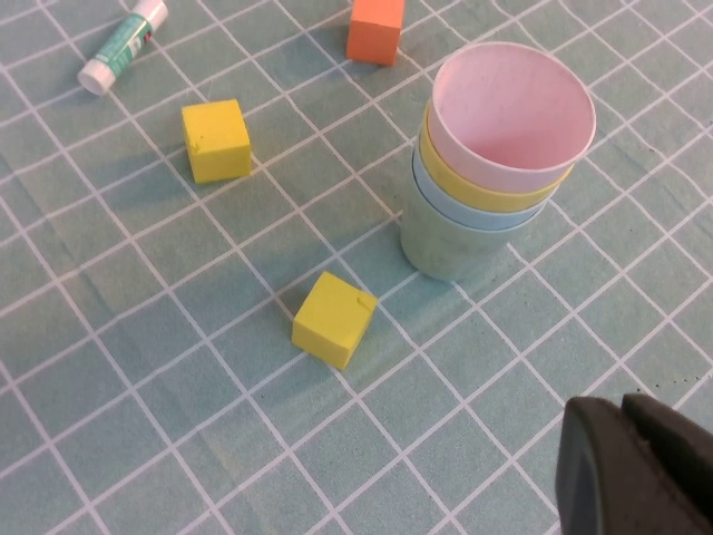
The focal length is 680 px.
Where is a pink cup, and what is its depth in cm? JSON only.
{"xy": [510, 114], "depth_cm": 35.9}
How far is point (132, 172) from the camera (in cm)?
43.5
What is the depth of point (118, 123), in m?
0.451
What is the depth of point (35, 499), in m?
0.346
